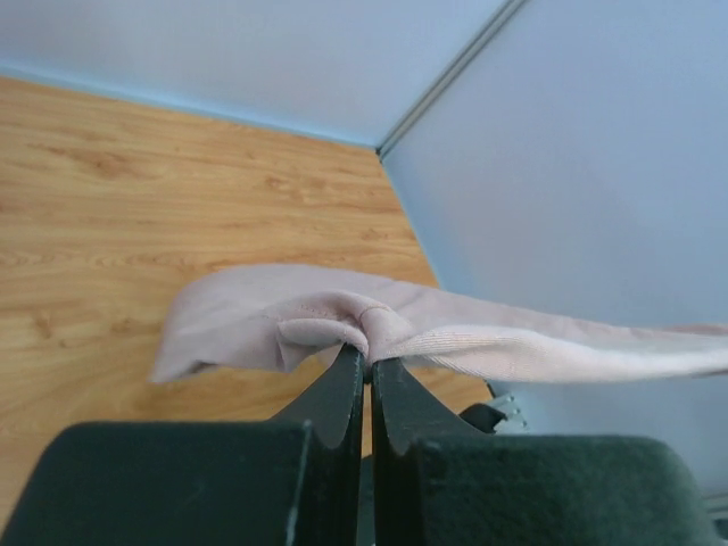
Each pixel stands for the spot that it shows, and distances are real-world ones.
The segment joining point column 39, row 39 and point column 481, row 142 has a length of 33.6 inches.
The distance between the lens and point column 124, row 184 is 27.5 inches.
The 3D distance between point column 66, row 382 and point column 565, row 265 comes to 34.5 inches.
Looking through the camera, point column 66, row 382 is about 20.4 inches away.
